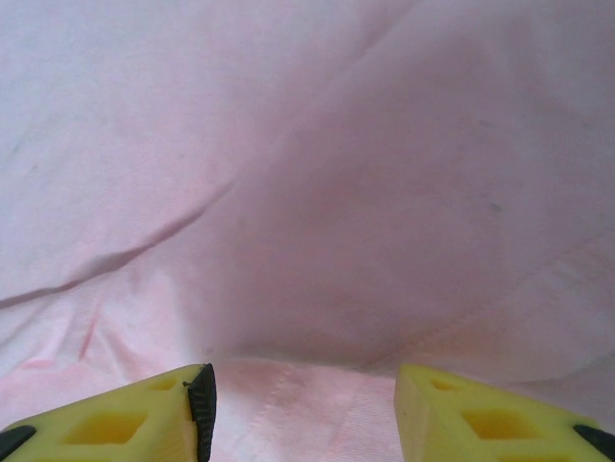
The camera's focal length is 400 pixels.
> Which has the larger distance to the camera, pixel (104, 340) or pixel (334, 360)?
pixel (104, 340)
> Relative to the camera, is pixel (115, 243) nearer than the pink fabric at (312, 188)?
no
> Is pixel (447, 0) or pixel (237, 420) the nearer one?
pixel (447, 0)
> Where along the depth axis is pixel (478, 71), counting from the camera (cm)? A rough figure will do.
11 cm
> Please estimate how far pixel (246, 450) lies from the pink fabric at (312, 188). (Unit: cm) A rough figure will do.
9 cm
